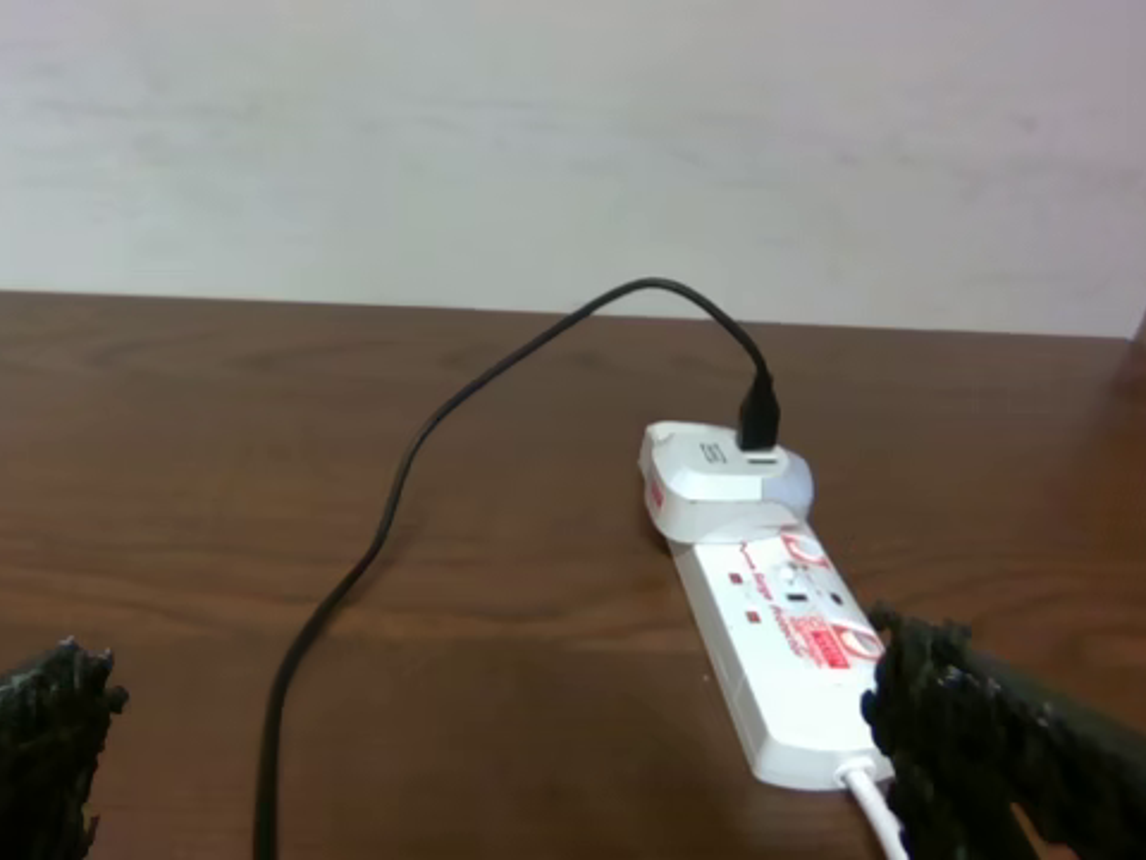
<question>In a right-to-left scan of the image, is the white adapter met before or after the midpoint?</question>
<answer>Before</answer>
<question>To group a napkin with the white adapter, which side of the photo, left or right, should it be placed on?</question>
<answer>Right</answer>
